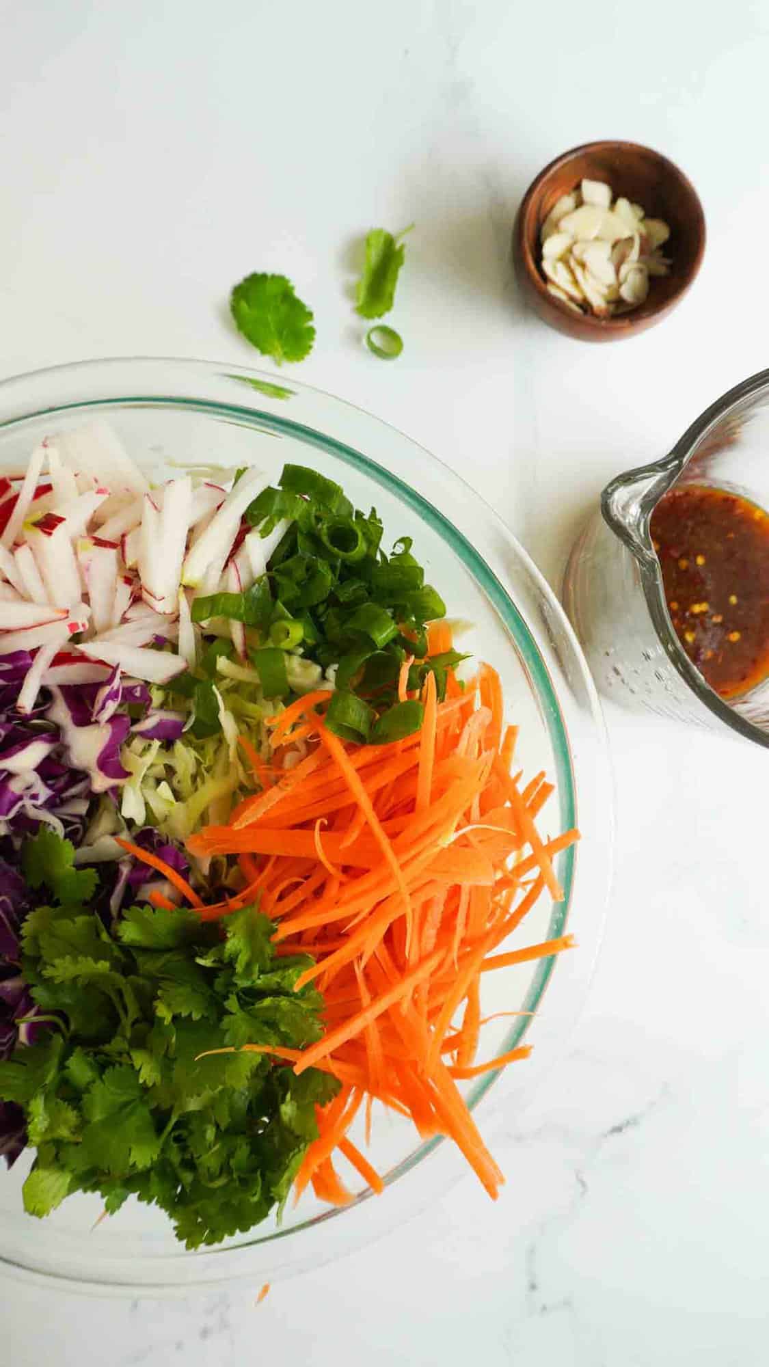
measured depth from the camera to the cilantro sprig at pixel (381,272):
466 mm
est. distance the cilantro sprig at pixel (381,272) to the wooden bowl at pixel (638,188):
97 mm
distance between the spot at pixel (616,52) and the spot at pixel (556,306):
123 mm
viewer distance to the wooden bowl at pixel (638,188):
467 mm
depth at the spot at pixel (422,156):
478 mm
